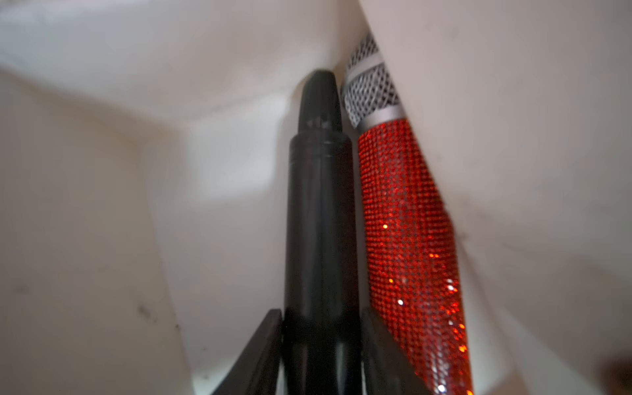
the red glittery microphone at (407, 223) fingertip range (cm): 5.3
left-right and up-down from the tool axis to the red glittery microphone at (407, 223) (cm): 3.5 right and 3.9 up
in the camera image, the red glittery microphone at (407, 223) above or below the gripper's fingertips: above
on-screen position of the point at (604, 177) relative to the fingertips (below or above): above
